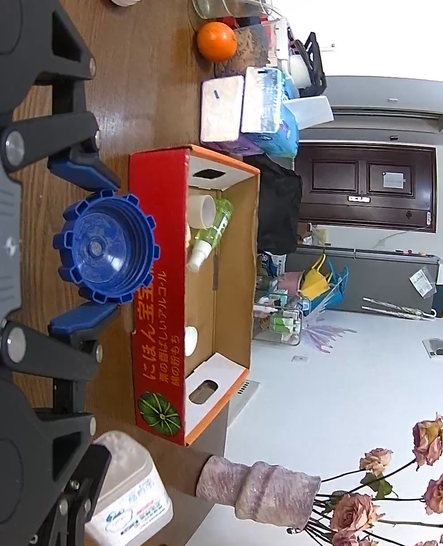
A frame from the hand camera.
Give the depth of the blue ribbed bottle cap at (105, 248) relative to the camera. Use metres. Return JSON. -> {"result_m": 0.154}
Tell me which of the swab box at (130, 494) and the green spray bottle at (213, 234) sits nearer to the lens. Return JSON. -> {"result": "swab box"}
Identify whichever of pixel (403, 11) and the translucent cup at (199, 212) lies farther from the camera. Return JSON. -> {"result": "pixel (403, 11)"}
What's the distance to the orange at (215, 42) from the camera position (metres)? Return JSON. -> {"result_m": 0.394}
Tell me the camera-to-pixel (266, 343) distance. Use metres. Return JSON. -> {"result_m": 2.168}
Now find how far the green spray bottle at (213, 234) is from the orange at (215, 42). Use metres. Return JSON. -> {"result_m": 0.279}
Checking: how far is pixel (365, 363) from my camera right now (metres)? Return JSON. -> {"result_m": 1.838}
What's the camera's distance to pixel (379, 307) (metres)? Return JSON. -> {"result_m": 2.821}
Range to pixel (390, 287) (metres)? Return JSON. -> {"result_m": 2.763}
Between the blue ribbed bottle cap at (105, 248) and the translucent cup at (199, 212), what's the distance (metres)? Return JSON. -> {"result_m": 0.281}
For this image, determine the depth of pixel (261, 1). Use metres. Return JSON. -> {"result_m": 0.367}
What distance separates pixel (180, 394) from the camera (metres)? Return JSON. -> {"result_m": 0.338}
